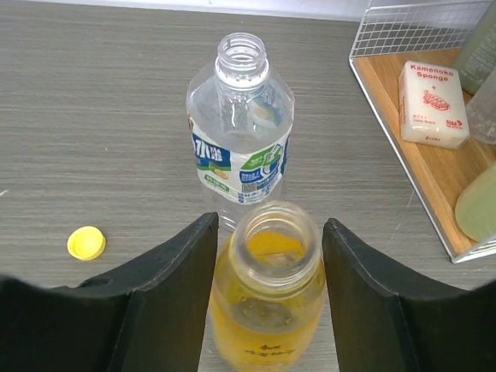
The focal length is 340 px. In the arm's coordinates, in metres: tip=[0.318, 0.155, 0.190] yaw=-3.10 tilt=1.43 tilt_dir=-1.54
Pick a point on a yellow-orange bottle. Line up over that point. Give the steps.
Yellow-orange bottle: at (268, 282)
Where the gripper would land: (268, 224)
Error right in the picture ≈ 0.000 m
Error up in the picture ≈ -0.029 m
Picture right, in the arm's axes = (cos(yaw), sin(yaw)) = (cos(-3.10), sin(-3.10)) = (-0.999, -0.042)
Picture up, in the arm's axes = (-sin(yaw), cos(yaw)) = (0.042, -0.999)
Move = error right × picture right + error up × picture up = 0.000 × (-0.999, -0.042) + (-0.029) × (0.042, -0.999) = (-0.001, 0.029) m
New position = tip + move = (0.318, 0.155) + (-0.001, 0.029) = (0.317, 0.184) m
Length of the move = √((-0.001)² + 0.029²) = 0.029 m
Lined up already (within 0.02 m)? 0.029 ≥ 0.02, so no
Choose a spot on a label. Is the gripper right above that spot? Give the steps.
Label: at (244, 178)
Where the gripper would land: (268, 224)
Error right in the picture ≈ -0.016 m
Error up in the picture ≈ 0.062 m
Picture right, in the arm's axes = (cos(yaw), sin(yaw)) = (cos(-3.10), sin(-3.10)) = (-0.999, -0.042)
Picture up, in the arm's axes = (-sin(yaw), cos(yaw)) = (0.042, -0.999)
Move = error right × picture right + error up × picture up = -0.016 × (-0.999, -0.042) + 0.062 × (0.042, -0.999) = (0.019, -0.061) m
New position = tip + move = (0.318, 0.155) + (0.019, -0.061) = (0.337, 0.094) m
Length of the move = √(0.019² + (-0.061)²) = 0.064 m
Lined up (within 0.02 m)? 0.064 ≥ 0.02, so no
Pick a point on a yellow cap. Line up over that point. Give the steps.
Yellow cap: at (86, 244)
Where the gripper would land: (268, 224)
Error right in the picture ≈ -0.166 m
Error up in the picture ≈ 0.053 m (as if seen from straight overhead; perspective puts the point's pixel below the landing spot)
Picture right, in the arm's axes = (cos(yaw), sin(yaw)) = (cos(-3.10), sin(-3.10)) = (-0.999, -0.042)
Picture up, in the arm's axes = (-sin(yaw), cos(yaw)) = (0.042, -0.999)
Move = error right × picture right + error up × picture up = -0.166 × (-0.999, -0.042) + 0.053 × (0.042, -0.999) = (0.168, -0.046) m
New position = tip + move = (0.318, 0.155) + (0.168, -0.046) = (0.486, 0.109) m
Length of the move = √(0.168² + (-0.046)²) = 0.174 m
Lined up already (within 0.02 m)? 0.174 ≥ 0.02, so no
